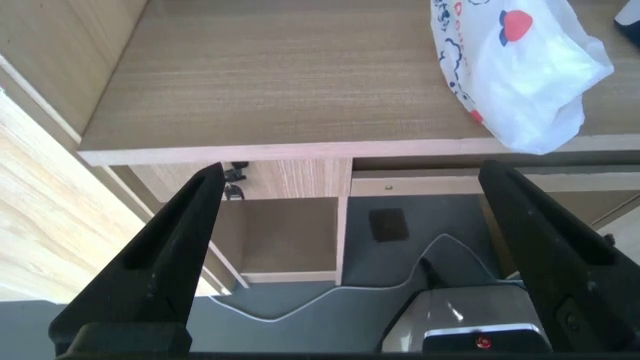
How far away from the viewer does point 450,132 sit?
Depth: 0.38 meters.
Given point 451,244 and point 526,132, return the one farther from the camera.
Point 451,244 sits farther back.
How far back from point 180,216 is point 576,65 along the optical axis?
by 0.17 meters
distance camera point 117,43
Somewhere near 0.46 meters.
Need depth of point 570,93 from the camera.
I'd say 0.29 meters.
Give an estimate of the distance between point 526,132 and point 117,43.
About 0.53 meters, straight-line.
